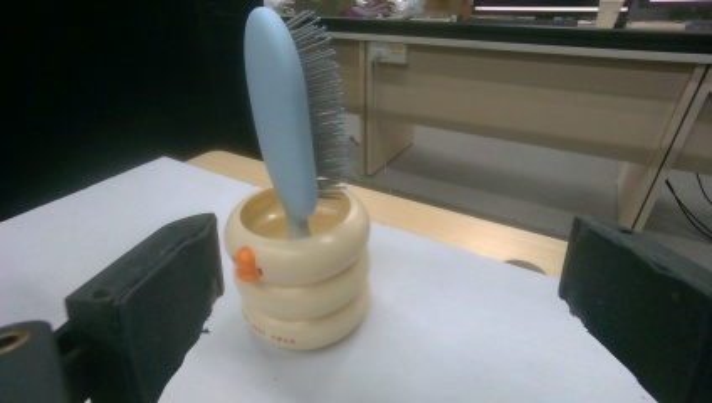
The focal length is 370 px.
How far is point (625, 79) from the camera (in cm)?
124.6
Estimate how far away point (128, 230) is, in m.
0.409
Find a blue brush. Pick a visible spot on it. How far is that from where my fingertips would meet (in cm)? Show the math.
Where the fingertips would meet: at (384, 222), depth ≈ 11.2 cm
Blue brush: at (289, 64), depth ≈ 15.8 cm
Forward = object depth - fingertip depth = 15.8 - 11.2 = 4.6 cm
Right of the fingertips ≈ -3.7 cm
Down from the fingertips ≈ -6.6 cm
Straight-line distance = sqrt(forward^2 + right^2 + down^2) = sqrt(4.6^2 + (-3.7)^2 + (-6.6)^2) = 8.9 cm
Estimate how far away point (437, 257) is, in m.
0.361
